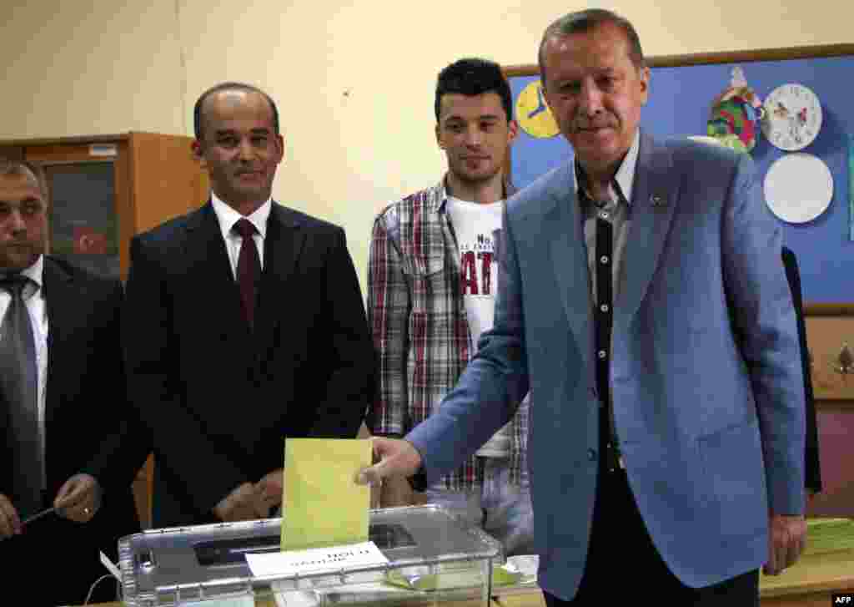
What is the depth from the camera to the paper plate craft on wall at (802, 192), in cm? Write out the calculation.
Edge pixels: (799, 152), (799, 224)
Actual size across the view ≈ 26.2 cm
Apparent size = 224 - 152 = 72 px
Focal length ≈ 890 px
Distance from the camera = focal length · actual size / apparent size = 890 · 26.2 / 72 = 323.9 cm
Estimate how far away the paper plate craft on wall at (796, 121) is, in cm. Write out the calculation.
Edge pixels: (792, 82), (792, 151)
Actual size across the view ≈ 25.1 cm
Apparent size = 151 - 82 = 69 px
Distance from the camera = focal length · actual size / apparent size = 890 · 25.1 / 69 = 323.8 cm
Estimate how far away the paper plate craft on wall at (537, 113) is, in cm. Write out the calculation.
Edge pixels: (528, 83), (550, 138)
Actual size across the view ≈ 22.6 cm
Apparent size = √((550 - 528)² + (138 - 83)²) = 59 px
Distance from the camera = focal length · actual size / apparent size = 890 · 22.6 / 59 = 340.9 cm
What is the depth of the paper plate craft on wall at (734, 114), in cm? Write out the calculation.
Edge pixels: (734, 66), (734, 147)
Actual size across the view ≈ 30.0 cm
Apparent size = 147 - 66 = 81 px
Distance from the camera = focal length · actual size / apparent size = 890 · 30.0 / 81 = 329.6 cm
